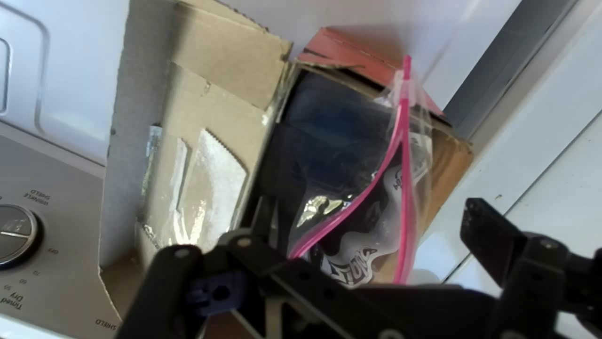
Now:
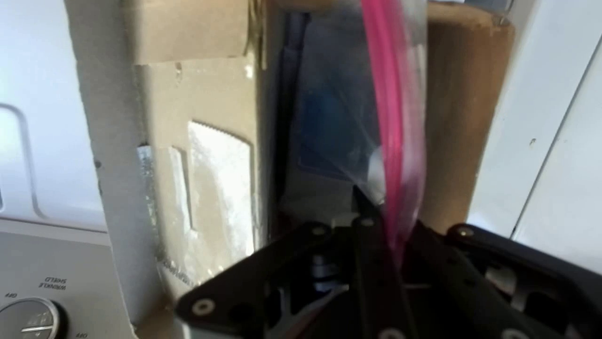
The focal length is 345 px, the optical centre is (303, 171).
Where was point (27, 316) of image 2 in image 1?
[5, 219]
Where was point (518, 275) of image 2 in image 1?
on the gripper
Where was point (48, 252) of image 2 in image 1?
[39, 166]
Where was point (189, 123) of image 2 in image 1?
[202, 130]
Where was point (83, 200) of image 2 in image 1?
[82, 128]
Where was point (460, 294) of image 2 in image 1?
on the gripper
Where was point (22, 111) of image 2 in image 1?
[48, 30]
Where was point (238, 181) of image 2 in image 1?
[229, 192]
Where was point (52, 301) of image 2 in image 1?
[33, 213]
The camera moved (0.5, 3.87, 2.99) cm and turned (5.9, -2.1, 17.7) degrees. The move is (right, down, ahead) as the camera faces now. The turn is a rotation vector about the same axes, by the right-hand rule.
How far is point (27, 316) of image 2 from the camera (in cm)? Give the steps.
Same point in image 1: (5, 219)
Lens distortion: small
Corrected for the turn = (5, 219) rotated by (-5.9, 2.1, -17.7) degrees = (51, 341)
Shift in y = 341 − 316 = 25 px
Pixels from centre = 341 − 171 = 170 px
Depth = (focal length × move down − pixels from centre × move ahead) / shift = (345 × 3.87 − 170 × 2.99) / 25 = (1335.15 − 508.3) / 25 = 826.85 / 25 = 33.1 cm
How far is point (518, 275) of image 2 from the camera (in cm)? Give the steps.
Same point in image 1: it moves with the camera, so can't triangulate
Depth by eye ≈ 10.4 cm
